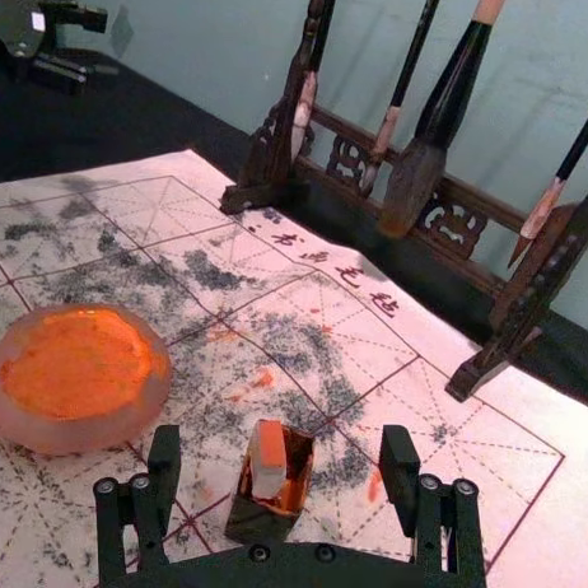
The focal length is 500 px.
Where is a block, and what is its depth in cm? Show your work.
Location: (267, 467)
Edges: (262, 419), (271, 499)
Size in the image = √((271 − 262)² + (499 − 419)²) = 81 px
Real size ≈ 3.0 cm
Distance from the camera = focal length × real size ÷ size in the image = 500 × 3.0 ÷ 81 = 18.5 cm
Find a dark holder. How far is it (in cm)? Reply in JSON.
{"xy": [259, 525], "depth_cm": 20.2}
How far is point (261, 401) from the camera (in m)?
0.282
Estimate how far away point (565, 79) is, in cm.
38.0
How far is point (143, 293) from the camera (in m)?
0.345
